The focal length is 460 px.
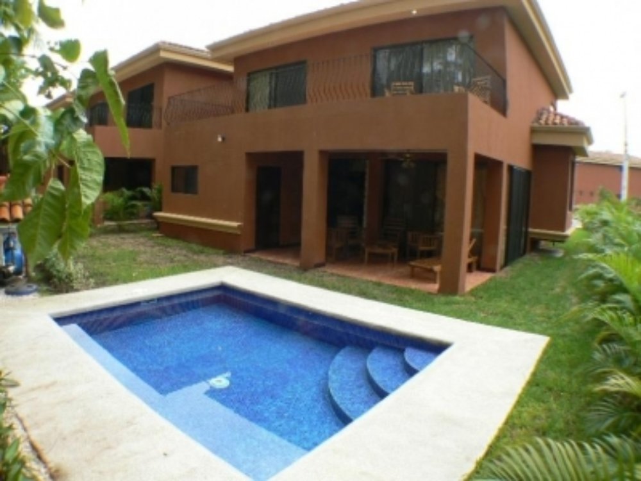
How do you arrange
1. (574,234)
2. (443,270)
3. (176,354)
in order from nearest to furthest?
(176,354), (443,270), (574,234)

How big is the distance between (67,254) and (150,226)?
61.6 feet

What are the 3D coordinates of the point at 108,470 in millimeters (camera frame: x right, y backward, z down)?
(-1629, -3514, 1762)

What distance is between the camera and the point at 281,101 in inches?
560

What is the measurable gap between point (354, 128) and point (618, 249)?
18.7ft

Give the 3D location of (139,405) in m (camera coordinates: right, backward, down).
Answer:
(-1.80, -4.55, 1.63)

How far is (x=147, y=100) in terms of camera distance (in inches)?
801

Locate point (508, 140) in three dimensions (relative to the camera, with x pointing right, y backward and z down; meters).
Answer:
(4.74, -11.55, -2.51)

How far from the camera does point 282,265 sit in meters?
12.1

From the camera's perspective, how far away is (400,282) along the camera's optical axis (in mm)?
10367

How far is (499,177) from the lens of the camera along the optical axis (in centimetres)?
1138

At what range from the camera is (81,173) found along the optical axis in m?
1.02

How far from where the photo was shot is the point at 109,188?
2239 centimetres

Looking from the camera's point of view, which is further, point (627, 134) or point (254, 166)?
point (627, 134)

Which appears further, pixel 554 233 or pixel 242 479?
pixel 554 233

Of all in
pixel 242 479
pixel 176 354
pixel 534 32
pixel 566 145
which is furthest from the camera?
pixel 566 145

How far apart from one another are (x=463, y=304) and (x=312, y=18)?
848 cm

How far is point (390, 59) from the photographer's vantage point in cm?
1187

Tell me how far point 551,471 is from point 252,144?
11.7 m

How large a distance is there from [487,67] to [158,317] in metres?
9.05

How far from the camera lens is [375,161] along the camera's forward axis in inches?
527

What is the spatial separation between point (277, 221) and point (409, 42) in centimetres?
661

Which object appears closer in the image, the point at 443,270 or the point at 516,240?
the point at 443,270
